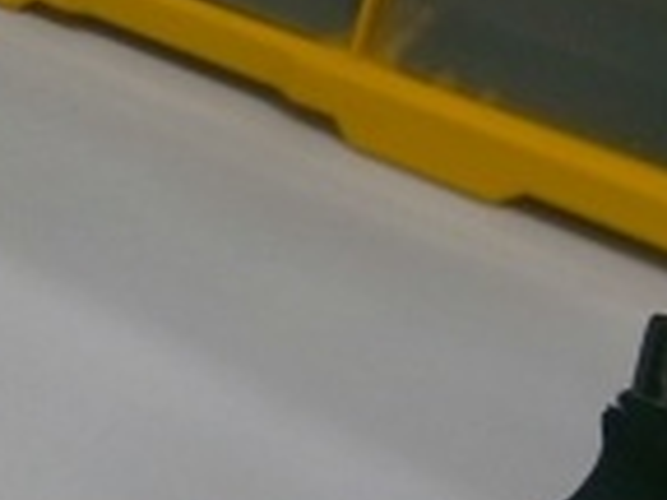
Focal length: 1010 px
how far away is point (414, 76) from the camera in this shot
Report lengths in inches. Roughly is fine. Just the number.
13

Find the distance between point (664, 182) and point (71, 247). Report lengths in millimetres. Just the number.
172

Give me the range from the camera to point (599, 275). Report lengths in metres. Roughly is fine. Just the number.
0.32

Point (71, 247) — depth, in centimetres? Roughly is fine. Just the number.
27

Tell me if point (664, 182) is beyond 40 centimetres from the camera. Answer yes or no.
No.

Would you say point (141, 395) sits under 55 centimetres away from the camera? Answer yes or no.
Yes.

